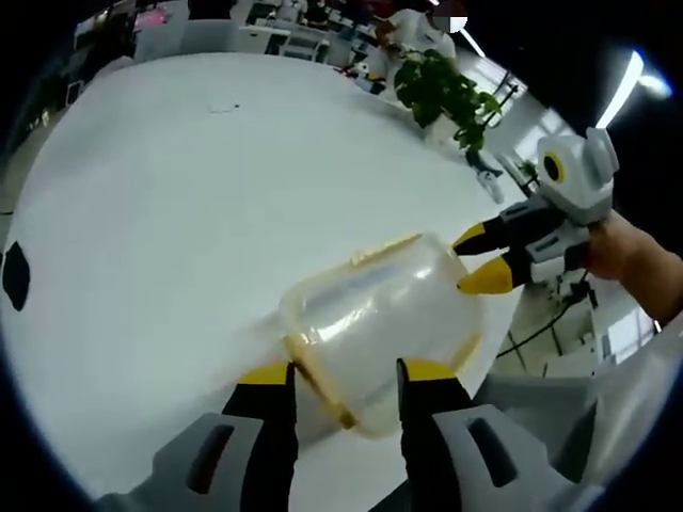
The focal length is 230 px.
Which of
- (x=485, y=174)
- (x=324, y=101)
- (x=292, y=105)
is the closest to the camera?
(x=292, y=105)

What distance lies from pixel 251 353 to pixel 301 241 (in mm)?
122

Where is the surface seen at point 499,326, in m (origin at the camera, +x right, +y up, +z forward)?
(0.264, -0.122, 0.314)

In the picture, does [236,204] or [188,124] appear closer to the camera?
[236,204]

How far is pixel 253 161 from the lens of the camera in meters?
0.261

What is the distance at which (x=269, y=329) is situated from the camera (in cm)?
17.3

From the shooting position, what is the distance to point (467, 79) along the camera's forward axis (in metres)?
0.440

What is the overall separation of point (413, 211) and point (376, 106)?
49.1 cm

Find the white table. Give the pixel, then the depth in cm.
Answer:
(160, 192), 18.0 cm

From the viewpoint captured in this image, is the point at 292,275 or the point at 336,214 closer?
the point at 292,275

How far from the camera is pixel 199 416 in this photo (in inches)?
4.31

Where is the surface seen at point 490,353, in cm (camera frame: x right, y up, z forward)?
(21.9, -14.8, 27.3)

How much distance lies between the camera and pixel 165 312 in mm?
137

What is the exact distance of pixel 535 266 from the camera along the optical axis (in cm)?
13.2

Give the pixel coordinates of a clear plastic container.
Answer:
[374,315]

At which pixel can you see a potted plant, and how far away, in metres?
(448, 85), 0.452 metres

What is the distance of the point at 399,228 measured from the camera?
0.314m

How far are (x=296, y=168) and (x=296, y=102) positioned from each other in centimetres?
24.9

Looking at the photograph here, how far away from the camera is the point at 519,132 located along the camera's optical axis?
10.328 ft

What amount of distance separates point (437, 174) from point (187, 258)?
529 millimetres
